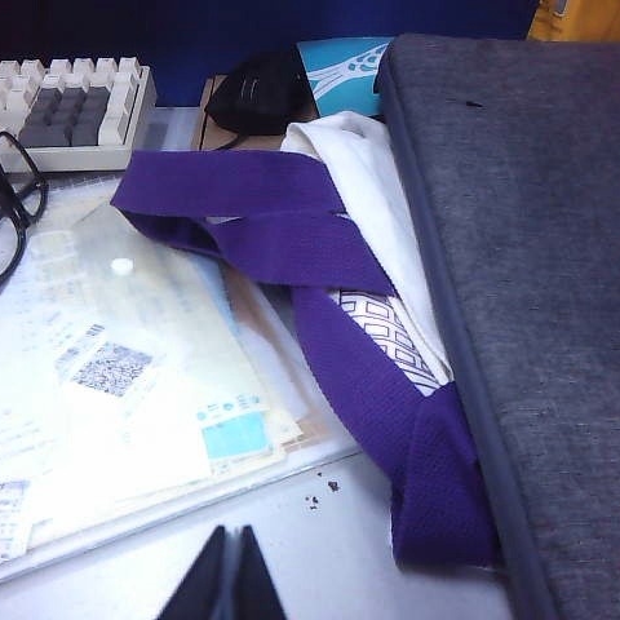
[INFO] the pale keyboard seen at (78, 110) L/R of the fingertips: left
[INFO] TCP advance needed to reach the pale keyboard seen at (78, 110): 0.406 m
